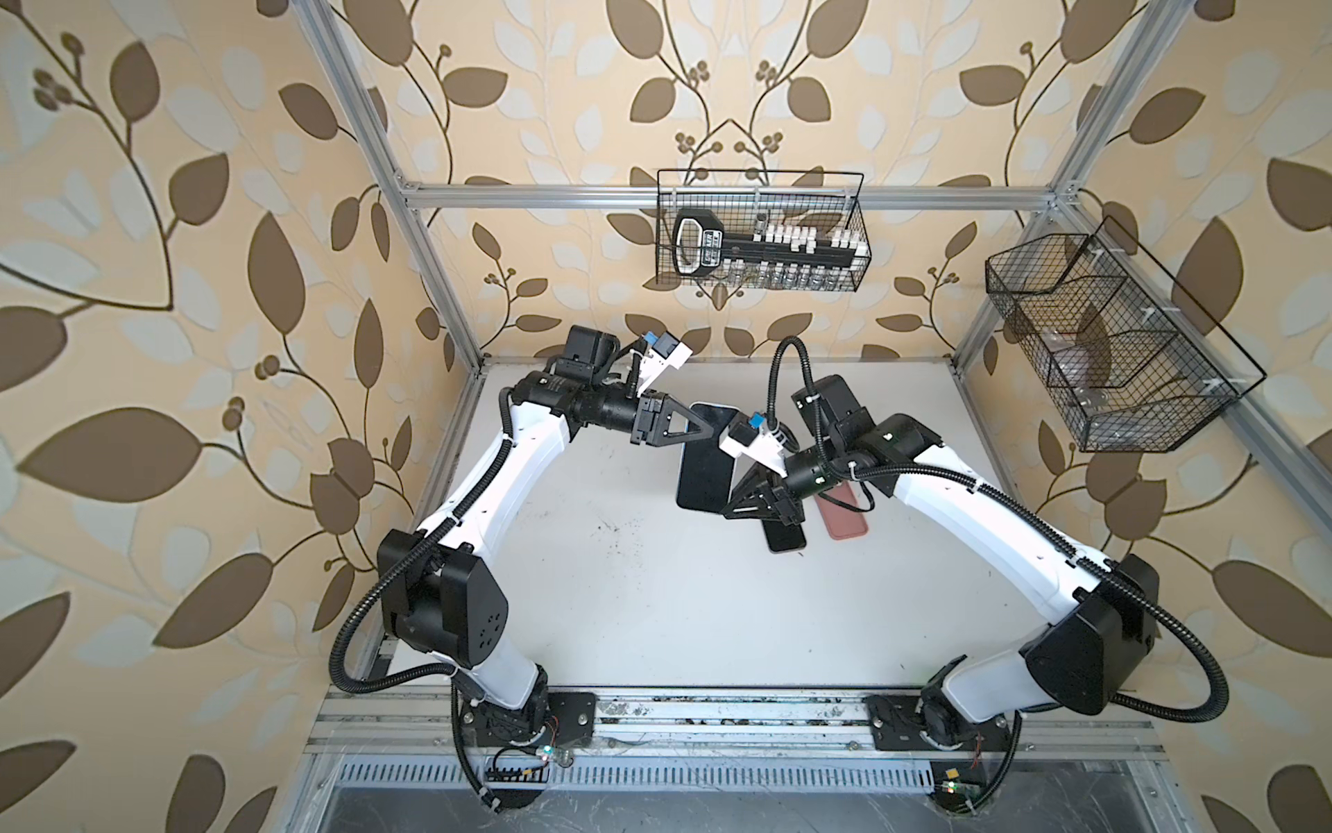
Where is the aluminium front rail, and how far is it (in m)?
(769, 731), 0.748 m
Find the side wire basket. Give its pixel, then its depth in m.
(1067, 303), 0.878 m
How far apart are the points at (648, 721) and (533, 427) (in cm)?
50.8
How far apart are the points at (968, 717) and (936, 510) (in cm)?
30.8
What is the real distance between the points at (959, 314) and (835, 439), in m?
0.764
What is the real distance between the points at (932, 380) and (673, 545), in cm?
73.3
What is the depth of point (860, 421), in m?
0.605
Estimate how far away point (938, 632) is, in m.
0.843
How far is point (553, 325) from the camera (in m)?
1.183
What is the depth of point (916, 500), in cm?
52.3
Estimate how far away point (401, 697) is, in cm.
78.7
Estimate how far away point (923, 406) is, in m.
1.142
